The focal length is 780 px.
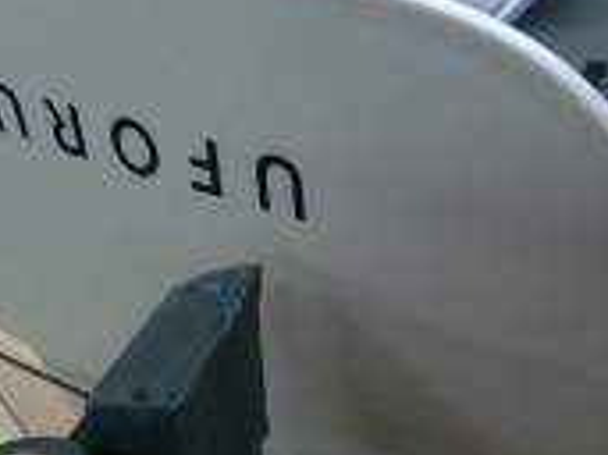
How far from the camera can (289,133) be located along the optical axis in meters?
0.088

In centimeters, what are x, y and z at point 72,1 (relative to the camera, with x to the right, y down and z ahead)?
(-2.6, -2.6, 9.6)

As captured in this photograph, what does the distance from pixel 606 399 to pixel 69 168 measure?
80 millimetres

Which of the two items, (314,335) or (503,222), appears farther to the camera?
(314,335)

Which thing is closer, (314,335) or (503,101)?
(503,101)

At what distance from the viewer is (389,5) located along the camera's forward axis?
74 millimetres

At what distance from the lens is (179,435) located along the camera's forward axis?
6.9cm

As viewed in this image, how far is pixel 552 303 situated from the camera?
0.080 m

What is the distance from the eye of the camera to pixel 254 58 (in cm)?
8.5

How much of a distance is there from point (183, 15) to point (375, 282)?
3.7 centimetres

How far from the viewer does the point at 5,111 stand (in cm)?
11.8

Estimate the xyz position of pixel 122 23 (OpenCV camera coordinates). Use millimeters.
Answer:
(-20, -23, 93)

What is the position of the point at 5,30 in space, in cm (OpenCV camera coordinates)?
(-3.7, -2.5, 10.4)

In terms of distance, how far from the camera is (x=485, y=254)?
0.267 feet

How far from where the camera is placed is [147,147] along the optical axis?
0.333ft

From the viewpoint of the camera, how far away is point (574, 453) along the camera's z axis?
0.088 meters

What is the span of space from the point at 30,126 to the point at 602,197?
81mm

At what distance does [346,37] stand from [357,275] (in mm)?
29

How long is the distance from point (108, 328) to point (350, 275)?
0.226ft

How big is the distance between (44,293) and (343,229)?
85 mm
